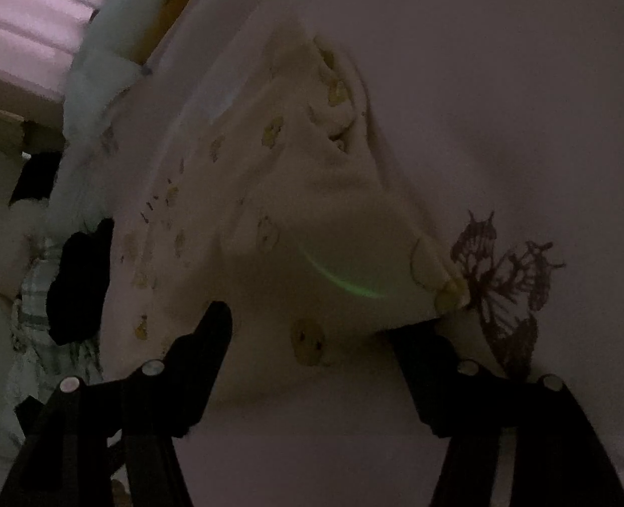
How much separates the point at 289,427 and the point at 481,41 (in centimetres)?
20.4

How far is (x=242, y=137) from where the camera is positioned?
0.216 meters

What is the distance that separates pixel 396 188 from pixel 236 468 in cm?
18.3

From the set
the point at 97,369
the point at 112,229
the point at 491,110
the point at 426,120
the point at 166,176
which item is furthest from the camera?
the point at 112,229

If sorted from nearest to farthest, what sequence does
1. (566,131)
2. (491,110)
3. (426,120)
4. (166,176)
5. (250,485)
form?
(566,131), (491,110), (426,120), (250,485), (166,176)

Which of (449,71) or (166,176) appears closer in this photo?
(449,71)

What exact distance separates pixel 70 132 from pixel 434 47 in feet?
2.727

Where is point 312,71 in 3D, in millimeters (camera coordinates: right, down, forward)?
(0, -118, 176)

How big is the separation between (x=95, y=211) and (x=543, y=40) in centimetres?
96.5

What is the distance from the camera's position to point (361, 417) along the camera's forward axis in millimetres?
110

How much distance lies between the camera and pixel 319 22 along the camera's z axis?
19.5 cm

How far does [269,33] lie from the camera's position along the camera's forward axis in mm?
245

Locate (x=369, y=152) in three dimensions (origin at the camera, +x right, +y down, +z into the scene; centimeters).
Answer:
(2.6, -4.5, 13.4)

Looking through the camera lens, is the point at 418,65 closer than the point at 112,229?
Yes

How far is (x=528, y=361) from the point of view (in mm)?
74

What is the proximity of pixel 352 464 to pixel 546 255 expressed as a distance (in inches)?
4.23

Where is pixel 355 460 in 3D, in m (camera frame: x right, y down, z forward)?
(0.018, 0.086, 0.106)

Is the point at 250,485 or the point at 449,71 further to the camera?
the point at 250,485

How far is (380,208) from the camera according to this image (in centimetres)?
11.3

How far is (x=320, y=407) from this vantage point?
0.411 feet

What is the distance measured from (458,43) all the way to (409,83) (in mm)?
33

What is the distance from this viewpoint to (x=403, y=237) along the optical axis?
104 mm

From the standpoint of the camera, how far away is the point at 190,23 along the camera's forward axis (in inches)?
14.09
